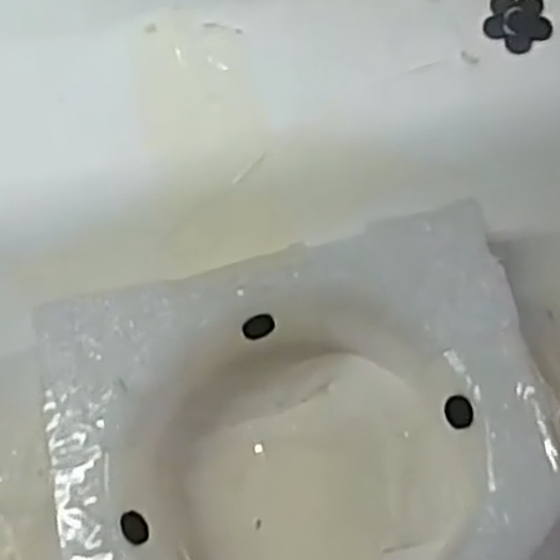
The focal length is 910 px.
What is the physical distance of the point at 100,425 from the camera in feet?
0.890

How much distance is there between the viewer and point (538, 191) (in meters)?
0.338

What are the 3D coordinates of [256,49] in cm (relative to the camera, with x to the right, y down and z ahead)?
(-0.9, -9.0, 36.5)

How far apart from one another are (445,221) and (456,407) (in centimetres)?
6.1

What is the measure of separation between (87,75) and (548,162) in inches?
7.04

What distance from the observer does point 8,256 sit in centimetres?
33.0

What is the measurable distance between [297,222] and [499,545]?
138 millimetres

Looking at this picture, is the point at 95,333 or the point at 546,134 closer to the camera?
the point at 95,333

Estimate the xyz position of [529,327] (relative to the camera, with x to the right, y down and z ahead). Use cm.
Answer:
(8.8, 1.7, 31.9)

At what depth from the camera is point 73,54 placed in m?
0.362

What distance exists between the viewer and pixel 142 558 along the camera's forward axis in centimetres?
26.2

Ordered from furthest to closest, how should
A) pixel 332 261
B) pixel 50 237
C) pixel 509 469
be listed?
pixel 50 237 > pixel 332 261 > pixel 509 469

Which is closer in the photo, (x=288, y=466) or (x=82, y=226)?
(x=288, y=466)

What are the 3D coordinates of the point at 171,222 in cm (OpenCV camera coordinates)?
(-4.0, -2.1, 33.6)

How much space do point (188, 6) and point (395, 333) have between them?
16.8cm

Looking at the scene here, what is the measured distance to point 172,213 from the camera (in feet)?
1.107

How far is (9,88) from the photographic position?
35.7cm

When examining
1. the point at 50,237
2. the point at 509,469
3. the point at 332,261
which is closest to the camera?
the point at 509,469

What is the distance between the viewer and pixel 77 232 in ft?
1.094

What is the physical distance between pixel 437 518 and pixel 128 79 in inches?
7.91

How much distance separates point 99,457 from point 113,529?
2.1cm

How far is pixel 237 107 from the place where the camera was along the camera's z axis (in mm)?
355
